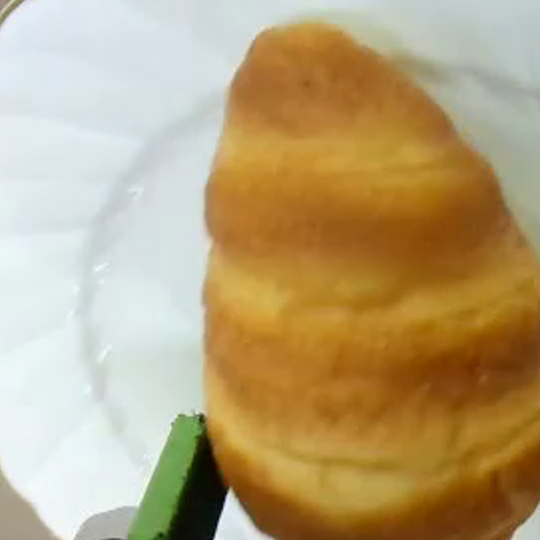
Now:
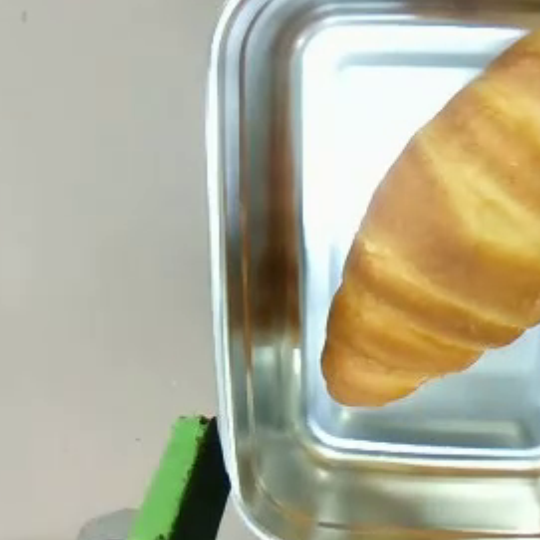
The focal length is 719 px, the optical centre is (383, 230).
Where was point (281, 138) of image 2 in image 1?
out of view
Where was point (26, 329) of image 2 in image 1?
out of view
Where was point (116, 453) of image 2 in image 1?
out of view
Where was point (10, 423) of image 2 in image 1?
out of view
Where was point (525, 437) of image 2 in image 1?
out of view
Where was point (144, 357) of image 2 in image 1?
out of view
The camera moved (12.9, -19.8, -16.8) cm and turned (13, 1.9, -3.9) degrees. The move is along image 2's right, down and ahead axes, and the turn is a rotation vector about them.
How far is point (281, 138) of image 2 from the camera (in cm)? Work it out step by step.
Match in image 1: out of view, so can't triangulate
Depth ≈ 23.5 cm
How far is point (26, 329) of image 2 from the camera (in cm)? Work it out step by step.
Match in image 1: out of view, so can't triangulate
Depth ≈ 27.3 cm
